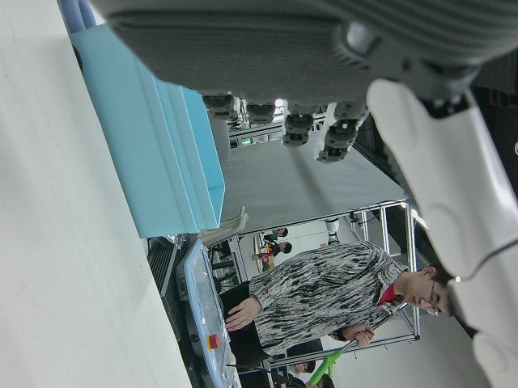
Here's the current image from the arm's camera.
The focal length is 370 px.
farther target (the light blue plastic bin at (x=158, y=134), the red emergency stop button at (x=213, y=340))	The red emergency stop button
